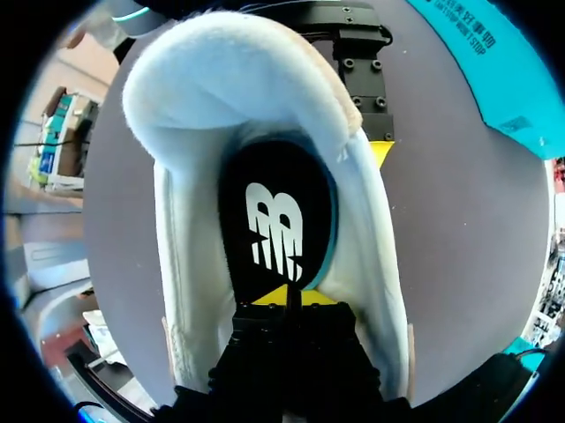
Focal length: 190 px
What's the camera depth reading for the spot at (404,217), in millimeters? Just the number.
126
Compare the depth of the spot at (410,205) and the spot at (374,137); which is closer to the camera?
spot at (374,137)
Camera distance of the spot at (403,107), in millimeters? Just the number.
122
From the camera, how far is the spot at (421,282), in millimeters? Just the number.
125
